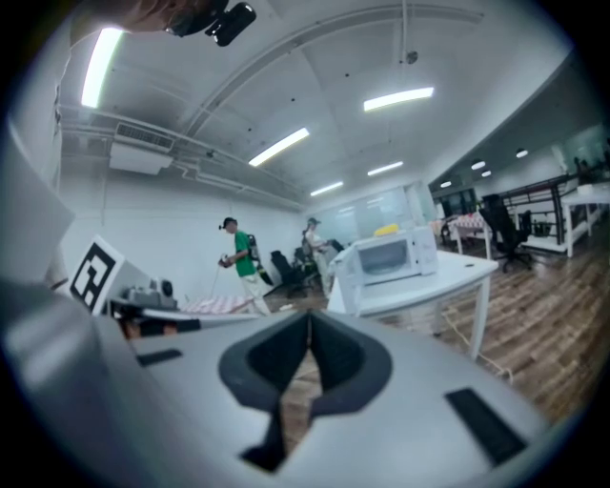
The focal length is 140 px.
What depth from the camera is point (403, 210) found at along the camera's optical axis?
16.190 feet

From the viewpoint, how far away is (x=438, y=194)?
4.33 m

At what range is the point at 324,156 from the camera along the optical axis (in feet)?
14.33

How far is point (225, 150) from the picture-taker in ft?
9.19

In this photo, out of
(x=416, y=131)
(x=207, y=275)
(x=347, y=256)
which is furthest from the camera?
(x=416, y=131)

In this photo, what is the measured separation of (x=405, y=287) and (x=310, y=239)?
8.175 ft

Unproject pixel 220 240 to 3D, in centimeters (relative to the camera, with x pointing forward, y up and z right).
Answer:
(290.3, -0.5, -195.3)

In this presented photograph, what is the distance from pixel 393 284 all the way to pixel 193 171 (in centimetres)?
338.2

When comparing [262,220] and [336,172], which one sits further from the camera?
[336,172]

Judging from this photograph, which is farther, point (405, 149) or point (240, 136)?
point (405, 149)

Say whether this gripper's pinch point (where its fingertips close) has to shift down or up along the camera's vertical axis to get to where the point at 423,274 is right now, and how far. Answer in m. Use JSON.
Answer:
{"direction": "down", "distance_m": 0.132}

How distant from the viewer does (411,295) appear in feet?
1.71

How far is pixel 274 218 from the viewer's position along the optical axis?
4844mm

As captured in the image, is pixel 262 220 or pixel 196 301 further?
pixel 262 220

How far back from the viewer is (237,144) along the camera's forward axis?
2.77 metres

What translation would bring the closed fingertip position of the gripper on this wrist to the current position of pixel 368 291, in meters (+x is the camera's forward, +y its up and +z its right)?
(0.612, -0.221, 0.329)

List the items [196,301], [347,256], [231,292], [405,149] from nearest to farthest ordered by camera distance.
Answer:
[347,256] → [196,301] → [231,292] → [405,149]

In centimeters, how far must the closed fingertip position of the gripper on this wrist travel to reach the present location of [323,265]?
279.7

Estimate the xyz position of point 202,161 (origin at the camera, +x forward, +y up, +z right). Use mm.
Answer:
(2452, 1699, -2282)

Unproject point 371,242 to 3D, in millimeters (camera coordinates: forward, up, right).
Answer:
(749, -12, 342)

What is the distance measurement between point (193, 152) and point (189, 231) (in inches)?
60.51

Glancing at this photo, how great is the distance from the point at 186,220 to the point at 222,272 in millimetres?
1279

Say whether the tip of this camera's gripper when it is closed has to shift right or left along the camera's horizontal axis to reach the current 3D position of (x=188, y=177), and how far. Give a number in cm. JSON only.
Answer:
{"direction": "left", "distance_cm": 222.7}

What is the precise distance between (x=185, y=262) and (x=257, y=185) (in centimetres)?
286.3

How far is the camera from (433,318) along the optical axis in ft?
3.66

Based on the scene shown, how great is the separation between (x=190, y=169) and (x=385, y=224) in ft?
20.15

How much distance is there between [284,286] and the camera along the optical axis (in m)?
4.15
